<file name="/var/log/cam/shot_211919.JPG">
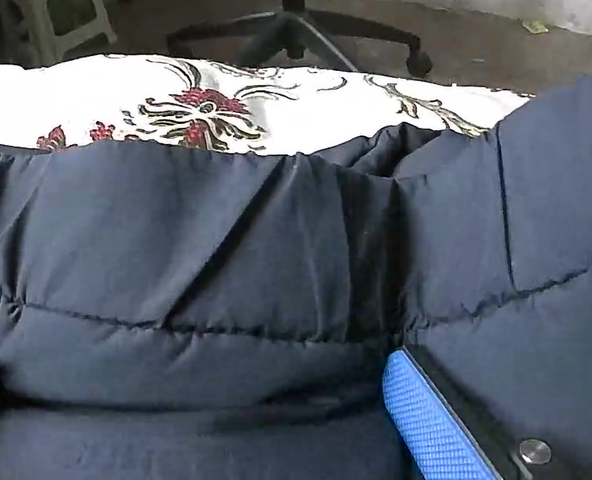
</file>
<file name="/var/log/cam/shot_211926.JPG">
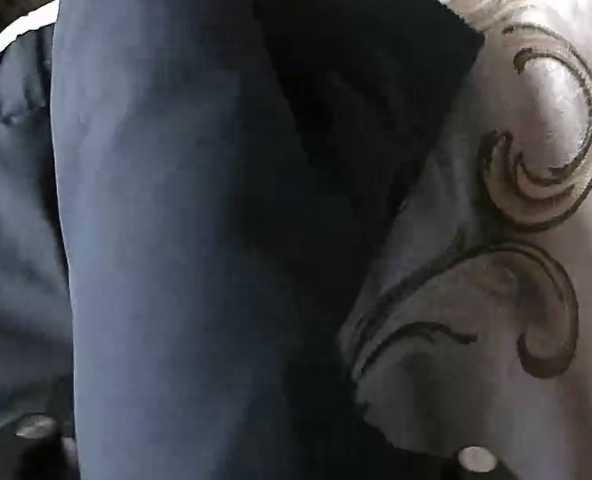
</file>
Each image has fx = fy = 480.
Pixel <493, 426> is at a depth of 11.3 centimetres.
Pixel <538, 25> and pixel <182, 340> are 15.5 centimetres apart.
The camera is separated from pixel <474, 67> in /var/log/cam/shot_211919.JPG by 122.3 centimetres.
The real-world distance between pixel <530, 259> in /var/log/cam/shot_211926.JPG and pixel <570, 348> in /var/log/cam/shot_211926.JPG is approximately 2.7 centimetres.
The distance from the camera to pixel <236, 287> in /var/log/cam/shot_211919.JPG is 10.1 centimetres.
